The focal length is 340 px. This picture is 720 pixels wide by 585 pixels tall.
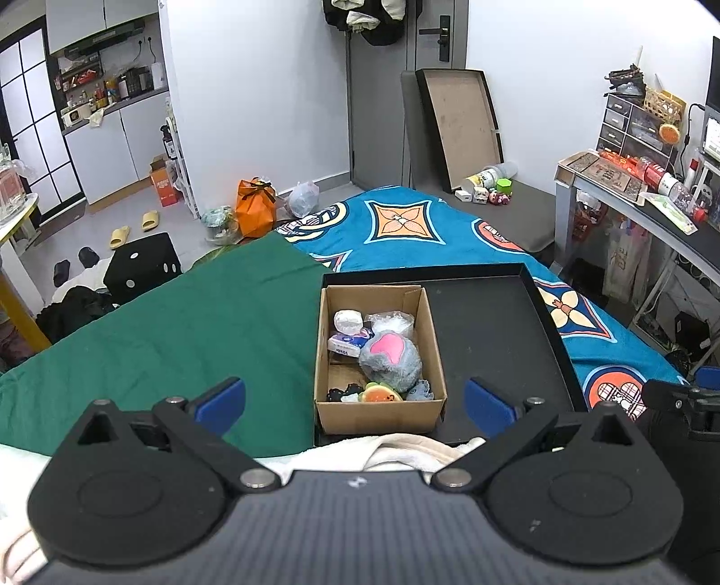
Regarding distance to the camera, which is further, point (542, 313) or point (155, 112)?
point (155, 112)

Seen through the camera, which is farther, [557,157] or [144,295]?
[557,157]

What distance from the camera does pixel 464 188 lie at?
2.934 feet

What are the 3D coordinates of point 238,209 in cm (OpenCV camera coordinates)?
(-52.1, -40.0, 138.1)

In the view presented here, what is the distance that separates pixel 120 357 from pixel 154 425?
0.57 metres

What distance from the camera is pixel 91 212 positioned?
1869mm

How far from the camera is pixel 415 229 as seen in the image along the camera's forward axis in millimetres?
717

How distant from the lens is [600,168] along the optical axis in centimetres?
52.0

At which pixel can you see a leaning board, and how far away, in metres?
[459,122], 0.894 metres

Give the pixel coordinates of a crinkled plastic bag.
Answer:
(390,321)

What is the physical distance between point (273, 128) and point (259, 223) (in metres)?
0.49

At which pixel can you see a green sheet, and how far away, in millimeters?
(189, 329), 543 millimeters

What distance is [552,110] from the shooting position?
0.77 m

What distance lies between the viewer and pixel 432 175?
91.4 cm

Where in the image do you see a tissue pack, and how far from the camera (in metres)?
[347, 344], 0.437 metres

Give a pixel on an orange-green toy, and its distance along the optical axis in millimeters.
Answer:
(381, 393), 383 millimeters

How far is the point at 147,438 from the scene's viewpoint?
0.249 ft

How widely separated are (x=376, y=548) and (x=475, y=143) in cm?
111.5

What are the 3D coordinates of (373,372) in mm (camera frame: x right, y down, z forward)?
(21, 91, 414)

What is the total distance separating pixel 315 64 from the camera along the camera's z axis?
129.7 cm

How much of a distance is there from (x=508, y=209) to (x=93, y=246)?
2121 millimetres

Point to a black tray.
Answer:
(495, 333)
